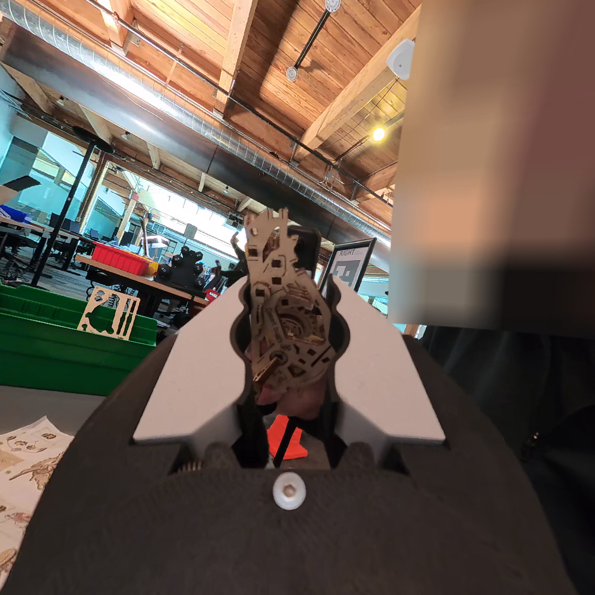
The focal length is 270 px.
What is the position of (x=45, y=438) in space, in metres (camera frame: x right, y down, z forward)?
(-0.286, 0.159, 0.292)

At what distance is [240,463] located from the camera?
10.80 inches

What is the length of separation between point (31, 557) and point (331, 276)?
119mm

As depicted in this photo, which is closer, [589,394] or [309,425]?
[589,394]

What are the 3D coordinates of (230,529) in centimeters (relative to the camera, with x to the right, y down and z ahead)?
(-1.1, 3.8, 4.3)

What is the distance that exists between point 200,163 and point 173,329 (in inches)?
98.32

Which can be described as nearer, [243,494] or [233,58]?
[243,494]

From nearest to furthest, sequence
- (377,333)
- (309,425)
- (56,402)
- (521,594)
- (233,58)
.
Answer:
(521,594) → (377,333) → (309,425) → (56,402) → (233,58)

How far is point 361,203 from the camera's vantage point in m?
4.899

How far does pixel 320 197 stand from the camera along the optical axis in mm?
4236

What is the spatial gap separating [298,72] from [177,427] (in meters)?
4.002

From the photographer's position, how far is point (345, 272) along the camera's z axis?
3.023ft

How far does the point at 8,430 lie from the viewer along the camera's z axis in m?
0.290

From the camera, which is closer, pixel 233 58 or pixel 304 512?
pixel 304 512

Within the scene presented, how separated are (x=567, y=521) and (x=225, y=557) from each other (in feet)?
0.923

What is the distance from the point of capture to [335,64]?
9.373 feet

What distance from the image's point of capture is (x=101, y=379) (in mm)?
415

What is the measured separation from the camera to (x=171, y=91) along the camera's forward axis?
3.302 m

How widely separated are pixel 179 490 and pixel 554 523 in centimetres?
28.8

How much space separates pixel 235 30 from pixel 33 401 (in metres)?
3.328

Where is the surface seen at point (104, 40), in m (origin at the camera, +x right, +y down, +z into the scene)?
(-2.353, -3.122, 3.286)

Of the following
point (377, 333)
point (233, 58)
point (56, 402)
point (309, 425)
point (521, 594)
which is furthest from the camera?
point (233, 58)

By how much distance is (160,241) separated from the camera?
3.474m
